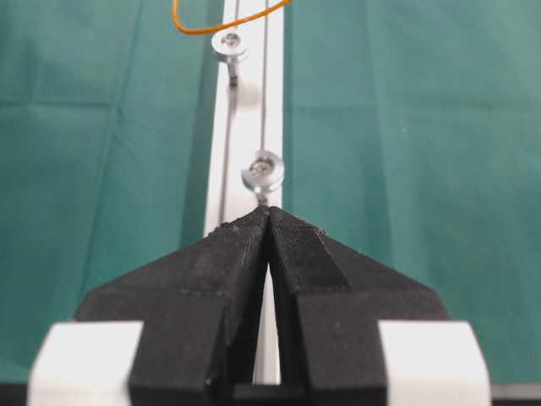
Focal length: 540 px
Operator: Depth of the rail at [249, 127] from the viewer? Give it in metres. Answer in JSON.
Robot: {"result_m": 0.484}
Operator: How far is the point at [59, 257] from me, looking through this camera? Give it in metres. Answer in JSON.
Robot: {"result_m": 0.417}
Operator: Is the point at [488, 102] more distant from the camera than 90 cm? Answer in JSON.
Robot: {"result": false}
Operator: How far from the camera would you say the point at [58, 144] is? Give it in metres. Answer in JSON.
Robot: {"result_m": 0.480}
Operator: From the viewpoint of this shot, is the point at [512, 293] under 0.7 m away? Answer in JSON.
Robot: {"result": true}
